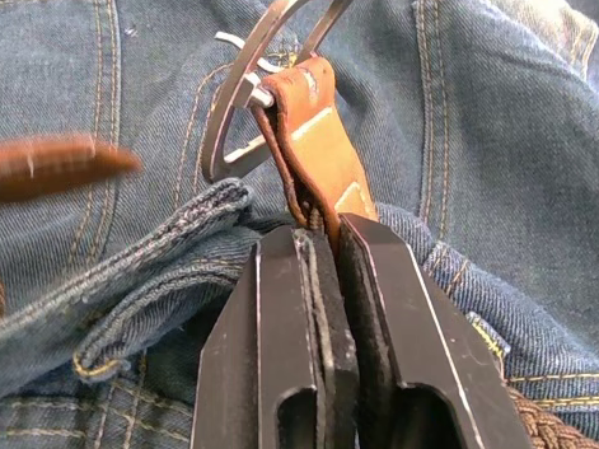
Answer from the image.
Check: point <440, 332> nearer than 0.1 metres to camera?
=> yep
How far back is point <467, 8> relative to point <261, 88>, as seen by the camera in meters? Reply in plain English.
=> by 0.136 metres
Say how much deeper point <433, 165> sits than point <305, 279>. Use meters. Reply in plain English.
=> 0.127 metres farther.
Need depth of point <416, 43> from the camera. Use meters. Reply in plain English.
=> Roughly 0.228 metres.
